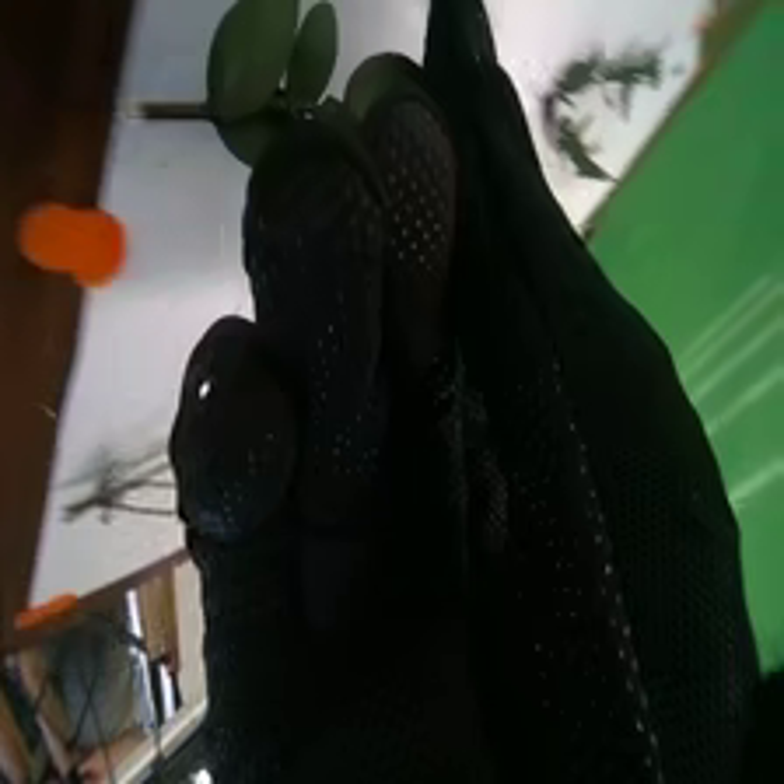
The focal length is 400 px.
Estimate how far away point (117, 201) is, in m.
0.097
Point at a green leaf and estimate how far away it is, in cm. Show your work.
Location: (250, 47)
Opposite edges: (210, 51), (286, 66)
Span in the image = sqrt((286 - 210)**2 + (66 - 51)**2) = 77 px
Physical span ~ 1.8 cm
Distance = focal length * physical span / span in the image = 400 * 1.8 / 77 = 9.4 cm
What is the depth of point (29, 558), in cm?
15.4
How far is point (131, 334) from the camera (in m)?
0.122
